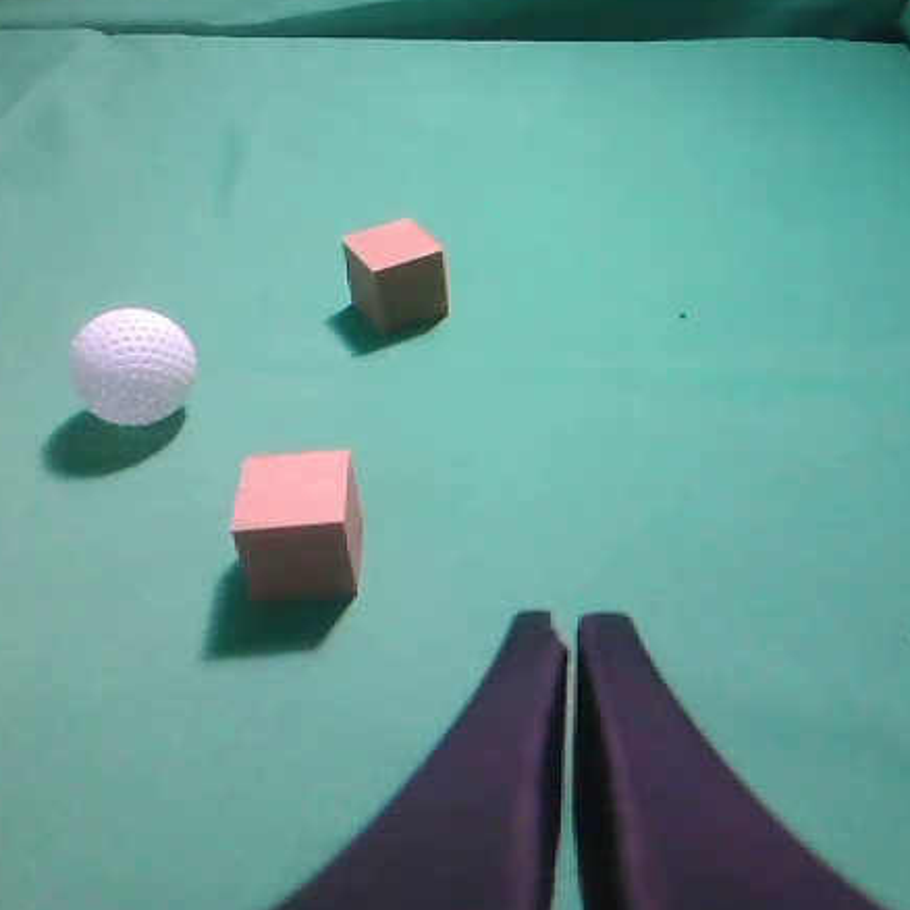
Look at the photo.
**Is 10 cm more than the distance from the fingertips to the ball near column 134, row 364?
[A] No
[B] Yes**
[A]

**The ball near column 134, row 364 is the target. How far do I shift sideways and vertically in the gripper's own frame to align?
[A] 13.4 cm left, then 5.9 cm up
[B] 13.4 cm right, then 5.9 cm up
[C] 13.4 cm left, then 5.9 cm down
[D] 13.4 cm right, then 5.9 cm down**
[C]

